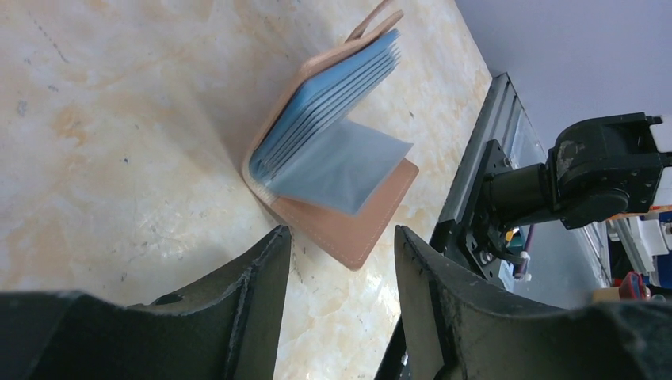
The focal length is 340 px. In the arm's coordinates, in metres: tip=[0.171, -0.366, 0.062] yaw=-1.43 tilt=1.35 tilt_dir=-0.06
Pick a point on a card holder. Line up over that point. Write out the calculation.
Card holder: pixel (344, 226)
Spot straight below the gripper: (277, 253)
Error right in the image ≈ 0.024 m
Error up in the image ≈ 0.015 m
Image right, in the arm's axes = (cos(yaw), sin(yaw)) = (cos(-1.43), sin(-1.43)) = (0.140, -0.990)
Image up, in the arm's axes = (-sin(yaw), cos(yaw)) = (0.990, 0.140)
Move = error right × image right + error up × image up = 0.024 × (0.140, -0.990) + 0.015 × (0.990, 0.140) = (0.018, -0.022) m
New position = tip + move = (0.171, -0.366) + (0.018, -0.022) = (0.189, -0.388) m
Length of the move = √(0.018² + (-0.022)²) = 0.028 m
Lined up before moving (within 0.02 m)? 0.028 ≥ 0.02, so no
